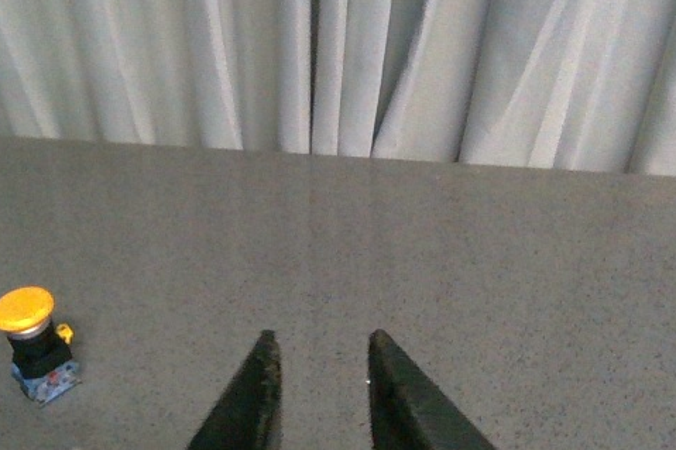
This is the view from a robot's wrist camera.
Input: Is the yellow button located at (26, 306) rightward of where the gripper currently is? True or false?
Output: False
Input: How far in front of the tool tip does the yellow button located at (26, 306) sit along the gripper's axis, ignoring sideways offset?
Output: 20.8 cm
